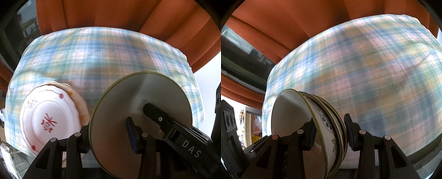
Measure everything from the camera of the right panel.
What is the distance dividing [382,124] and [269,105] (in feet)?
1.695

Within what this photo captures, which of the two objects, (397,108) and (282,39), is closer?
(397,108)

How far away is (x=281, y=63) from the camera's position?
1.585ft

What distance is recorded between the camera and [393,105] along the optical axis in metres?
0.161

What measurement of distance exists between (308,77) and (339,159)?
288 millimetres

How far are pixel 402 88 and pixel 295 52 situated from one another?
53.5 cm

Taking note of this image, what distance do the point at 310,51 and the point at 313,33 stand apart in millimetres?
151

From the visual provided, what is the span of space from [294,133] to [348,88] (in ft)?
0.605

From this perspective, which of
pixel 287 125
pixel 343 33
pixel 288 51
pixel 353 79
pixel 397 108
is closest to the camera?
pixel 287 125

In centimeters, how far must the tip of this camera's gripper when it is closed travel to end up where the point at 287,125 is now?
8.2

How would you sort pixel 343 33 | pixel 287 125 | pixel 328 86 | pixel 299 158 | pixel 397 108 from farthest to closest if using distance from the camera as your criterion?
pixel 343 33 → pixel 328 86 → pixel 397 108 → pixel 287 125 → pixel 299 158

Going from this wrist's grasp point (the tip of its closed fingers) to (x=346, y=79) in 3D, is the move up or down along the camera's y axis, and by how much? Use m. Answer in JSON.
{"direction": "up", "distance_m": 0.081}

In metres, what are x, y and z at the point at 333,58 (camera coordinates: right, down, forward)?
(0.011, -0.130, 0.288)

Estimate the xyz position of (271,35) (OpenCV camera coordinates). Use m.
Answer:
(-0.339, -0.340, 0.304)

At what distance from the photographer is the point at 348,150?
0.172 metres

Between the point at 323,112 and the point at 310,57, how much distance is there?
1.108 feet

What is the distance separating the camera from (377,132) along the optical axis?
160 millimetres

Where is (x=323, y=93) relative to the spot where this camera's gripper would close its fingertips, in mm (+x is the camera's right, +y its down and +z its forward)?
(-24, -40, 128)

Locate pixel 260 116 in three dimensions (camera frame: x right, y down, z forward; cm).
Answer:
(-141.8, 45.0, 123.8)

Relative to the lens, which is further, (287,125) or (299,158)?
(287,125)

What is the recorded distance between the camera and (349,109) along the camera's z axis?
0.681ft

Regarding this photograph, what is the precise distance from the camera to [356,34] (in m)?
0.284

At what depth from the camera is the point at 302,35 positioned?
0.400 meters

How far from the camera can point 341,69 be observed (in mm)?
257

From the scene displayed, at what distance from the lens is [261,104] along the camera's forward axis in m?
0.913

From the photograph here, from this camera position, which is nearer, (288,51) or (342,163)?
(342,163)

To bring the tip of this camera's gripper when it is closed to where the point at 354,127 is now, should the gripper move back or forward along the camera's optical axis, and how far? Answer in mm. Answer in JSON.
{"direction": "back", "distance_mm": 44}
